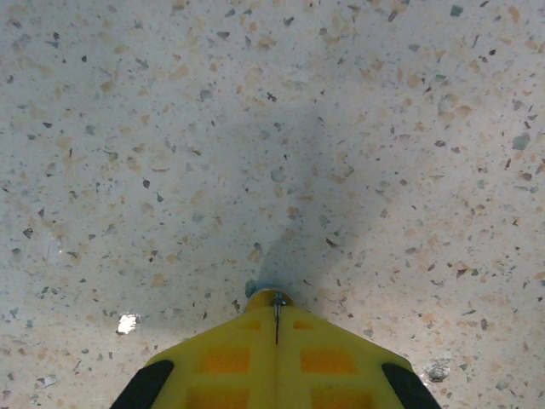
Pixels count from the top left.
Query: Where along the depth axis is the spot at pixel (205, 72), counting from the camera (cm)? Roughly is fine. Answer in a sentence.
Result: From where the picture was taken, the spot at pixel (205, 72) is about 9 centimeters away.
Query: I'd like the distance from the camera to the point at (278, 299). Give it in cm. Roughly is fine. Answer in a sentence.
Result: The range from the camera to the point at (278, 299) is 9 centimeters.
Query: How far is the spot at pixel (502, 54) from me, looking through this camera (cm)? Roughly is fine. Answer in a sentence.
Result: The spot at pixel (502, 54) sits 9 centimeters from the camera.
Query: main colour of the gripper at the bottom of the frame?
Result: yellow
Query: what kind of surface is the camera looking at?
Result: It's a pale, glossy surface with grey and tan flecks, like terrazzo or a stone-look countertop.
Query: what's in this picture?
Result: A gripper with black parts at its sides pokes in from the bottom edge over a mostly bare, speckled surface with a soft shadow and a few bright glints.
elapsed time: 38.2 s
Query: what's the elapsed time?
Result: 38.2 s
